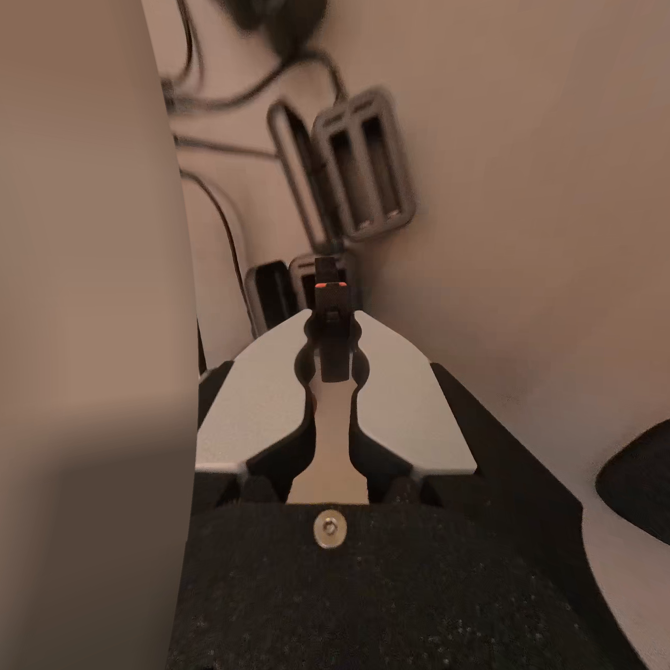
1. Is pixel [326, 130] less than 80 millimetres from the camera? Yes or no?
no
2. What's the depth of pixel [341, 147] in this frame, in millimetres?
173
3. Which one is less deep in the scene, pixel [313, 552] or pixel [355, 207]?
pixel [313, 552]
